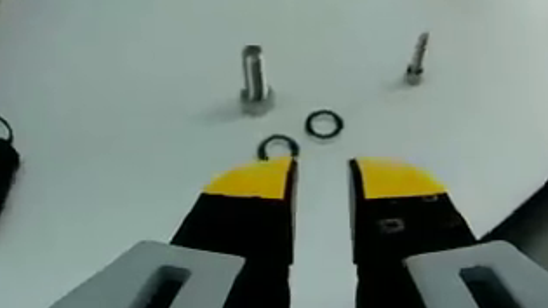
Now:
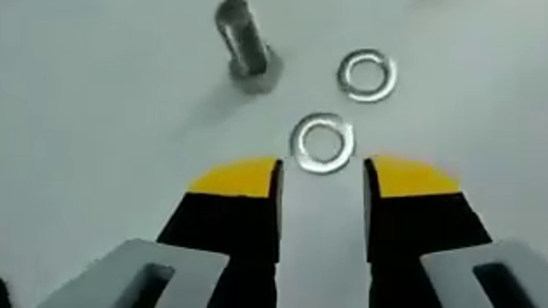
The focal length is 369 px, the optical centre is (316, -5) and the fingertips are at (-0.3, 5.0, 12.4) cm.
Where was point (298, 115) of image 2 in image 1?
[271, 134]
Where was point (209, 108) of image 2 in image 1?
[215, 113]
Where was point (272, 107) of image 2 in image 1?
[258, 125]
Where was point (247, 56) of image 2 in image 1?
[254, 87]
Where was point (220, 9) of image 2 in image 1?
[246, 49]
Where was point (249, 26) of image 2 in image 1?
[258, 63]
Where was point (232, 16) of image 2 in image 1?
[252, 56]
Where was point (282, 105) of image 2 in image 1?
[265, 126]
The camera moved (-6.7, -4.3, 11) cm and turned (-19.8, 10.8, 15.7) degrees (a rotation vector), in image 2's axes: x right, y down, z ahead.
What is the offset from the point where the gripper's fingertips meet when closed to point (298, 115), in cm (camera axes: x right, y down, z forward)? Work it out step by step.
In image 1: (271, 134)
Lens distortion: small
Without the rotation = (271, 134) rotated by (19.8, -10.8, -15.7) degrees = (225, 20)
Parallax in y = 20 - 115 = -95 px
Pixels from centre = 20 - (-5) = 25 px
Depth = (focal length * move down - pixels from centre * move ahead) / parallax = (369 * (-4.3) - 25 * 11) / (-95) = (-1586.7 - 275) / (-95) = -1861.7 / (-95) = 19.6 cm
Right of the camera: about -1.0 cm
Down from the camera: about 6.6 cm
From the fingertips = (right, down, depth) - fingertips = (-1.0, 6.6, 19.6) - (-0.3, 5.0, 12.4) = (-0.7, 1.6, 7.2) cm
Between the fingers? no
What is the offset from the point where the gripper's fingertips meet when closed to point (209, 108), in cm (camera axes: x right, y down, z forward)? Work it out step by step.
In image 1: (215, 113)
Lens distortion: small
Without the rotation = (215, 113) rotated by (19.8, -10.8, -15.7) degrees = (164, 18)
Parallax in y = 18 - 108 = -90 px
Pixels from centre = 18 - (-5) = 23 px
Depth = (focal length * move down - pixels from centre * move ahead) / parallax = (369 * (-4.3) - 23 * 11) / (-90) = (-1586.7 - 253) / (-90) = -1839.7 / (-90) = 20.4 cm
Right of the camera: about -6.3 cm
Down from the camera: about 6.7 cm
From the fingertips = (right, down, depth) - fingertips = (-6.3, 6.7, 20.4) - (-0.3, 5.0, 12.4) = (-6.0, 1.7, 8.0) cm
Between the fingers? no
